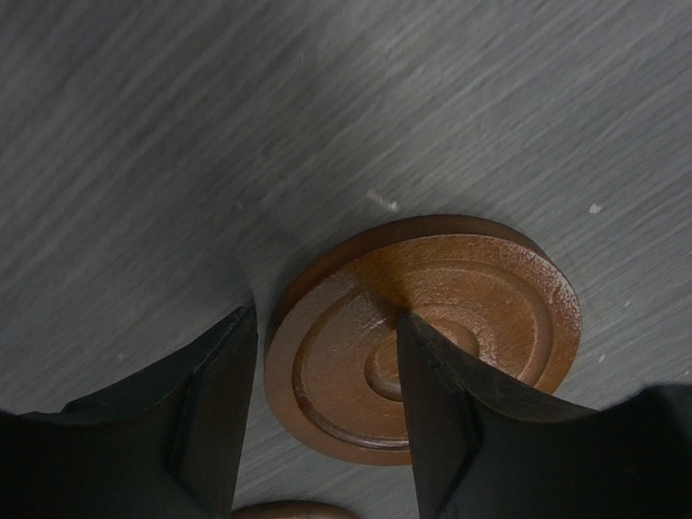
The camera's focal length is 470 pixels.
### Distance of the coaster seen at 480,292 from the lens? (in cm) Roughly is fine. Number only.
15

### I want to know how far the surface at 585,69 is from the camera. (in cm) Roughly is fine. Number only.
12

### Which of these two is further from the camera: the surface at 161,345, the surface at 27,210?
surface at 161,345

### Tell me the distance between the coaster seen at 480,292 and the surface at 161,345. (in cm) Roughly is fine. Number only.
11

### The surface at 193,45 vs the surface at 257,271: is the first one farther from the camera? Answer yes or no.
no

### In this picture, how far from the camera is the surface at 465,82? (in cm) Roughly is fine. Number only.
12

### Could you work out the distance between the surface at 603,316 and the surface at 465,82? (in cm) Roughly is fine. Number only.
11

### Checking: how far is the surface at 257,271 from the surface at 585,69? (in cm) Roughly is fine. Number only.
11

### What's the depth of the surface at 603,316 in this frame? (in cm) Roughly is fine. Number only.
17

